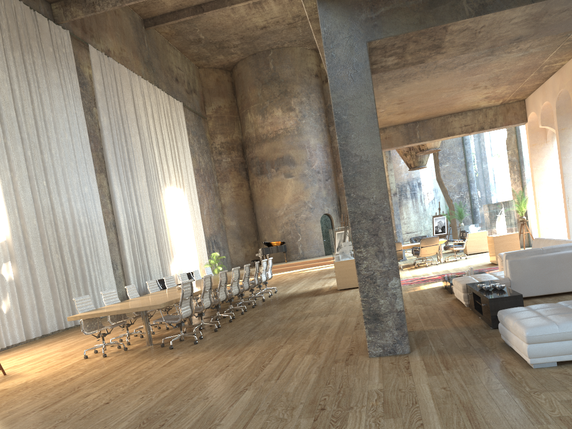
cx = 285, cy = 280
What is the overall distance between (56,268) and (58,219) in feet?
4.54

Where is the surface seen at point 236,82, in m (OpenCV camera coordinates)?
(-2.77, -11.14, 27.55)

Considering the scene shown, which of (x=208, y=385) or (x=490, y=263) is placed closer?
(x=208, y=385)

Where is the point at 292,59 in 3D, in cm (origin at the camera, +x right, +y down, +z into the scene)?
(37, -1175, 2605)

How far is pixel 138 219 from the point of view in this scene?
17.5 metres

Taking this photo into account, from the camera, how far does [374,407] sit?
3.83 m

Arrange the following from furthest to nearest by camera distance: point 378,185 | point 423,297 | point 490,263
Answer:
1. point 490,263
2. point 423,297
3. point 378,185

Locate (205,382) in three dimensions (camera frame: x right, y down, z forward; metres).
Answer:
(-0.88, 1.12, 5.38)

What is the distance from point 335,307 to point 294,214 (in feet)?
57.8

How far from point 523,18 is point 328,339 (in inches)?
168

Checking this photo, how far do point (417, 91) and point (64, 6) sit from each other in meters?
11.1

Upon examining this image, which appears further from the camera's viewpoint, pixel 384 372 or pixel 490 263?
pixel 490 263

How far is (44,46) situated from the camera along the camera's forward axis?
534 inches

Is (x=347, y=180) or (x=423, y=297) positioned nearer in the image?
(x=347, y=180)

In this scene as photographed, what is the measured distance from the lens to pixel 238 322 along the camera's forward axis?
9484 mm

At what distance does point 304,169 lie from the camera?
86.7ft

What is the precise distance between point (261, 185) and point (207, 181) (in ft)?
10.3

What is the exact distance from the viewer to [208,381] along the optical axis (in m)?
5.43

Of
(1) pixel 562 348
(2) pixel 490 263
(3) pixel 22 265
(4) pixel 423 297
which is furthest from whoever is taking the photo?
(2) pixel 490 263

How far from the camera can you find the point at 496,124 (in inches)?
469

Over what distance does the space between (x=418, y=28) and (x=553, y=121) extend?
7.58 metres

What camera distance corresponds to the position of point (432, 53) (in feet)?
18.6

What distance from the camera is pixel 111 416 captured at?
15.4 feet
